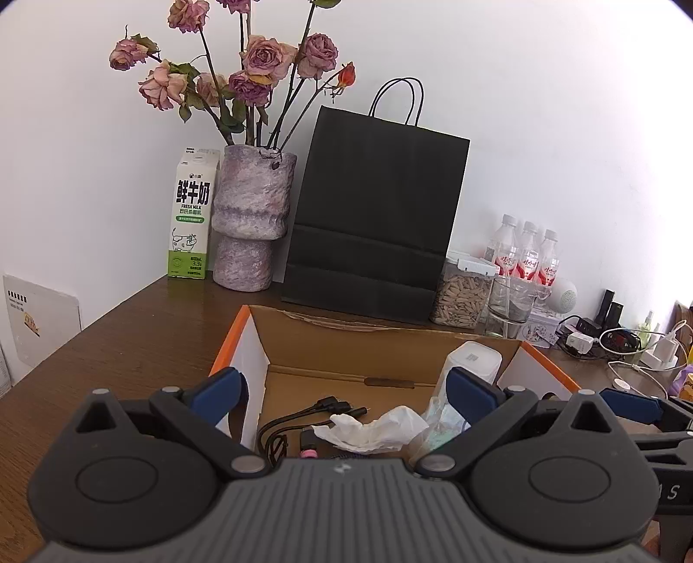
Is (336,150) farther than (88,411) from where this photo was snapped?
Yes

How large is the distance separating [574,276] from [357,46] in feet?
2.35

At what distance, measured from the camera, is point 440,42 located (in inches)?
19.47

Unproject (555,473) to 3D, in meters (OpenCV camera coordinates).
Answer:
(0.044, 0.038, 0.048)

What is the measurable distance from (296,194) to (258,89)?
8.68 inches

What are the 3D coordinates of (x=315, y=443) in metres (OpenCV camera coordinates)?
(-0.021, 0.112, 0.217)

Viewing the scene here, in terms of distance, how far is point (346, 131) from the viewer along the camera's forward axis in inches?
18.36

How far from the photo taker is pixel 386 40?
1.626ft

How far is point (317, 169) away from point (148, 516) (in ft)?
1.62

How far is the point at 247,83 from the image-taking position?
0.35 metres

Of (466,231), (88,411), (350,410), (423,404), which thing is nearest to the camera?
(88,411)

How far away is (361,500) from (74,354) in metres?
0.35

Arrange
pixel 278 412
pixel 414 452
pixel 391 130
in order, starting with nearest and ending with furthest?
pixel 414 452, pixel 278 412, pixel 391 130

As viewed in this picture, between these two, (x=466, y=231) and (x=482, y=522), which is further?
(x=466, y=231)

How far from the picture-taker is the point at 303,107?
0.52 m

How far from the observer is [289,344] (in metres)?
0.32

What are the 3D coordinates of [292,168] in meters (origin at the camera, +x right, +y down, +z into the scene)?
(-0.085, -0.200, 0.502)

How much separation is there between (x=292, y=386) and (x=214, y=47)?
2.139 feet

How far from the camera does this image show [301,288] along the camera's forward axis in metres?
0.52

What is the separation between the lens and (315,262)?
513mm

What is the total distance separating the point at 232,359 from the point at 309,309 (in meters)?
0.30

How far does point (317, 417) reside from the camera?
0.27 meters

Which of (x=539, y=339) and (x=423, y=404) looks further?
(x=539, y=339)
